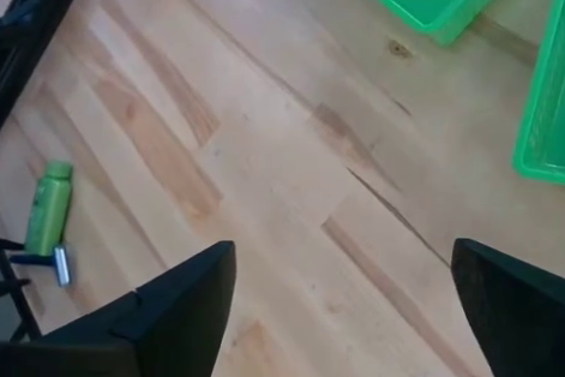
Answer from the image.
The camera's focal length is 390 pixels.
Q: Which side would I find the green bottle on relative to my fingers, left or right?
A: left
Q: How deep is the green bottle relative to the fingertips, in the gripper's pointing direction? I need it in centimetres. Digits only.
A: 28.3
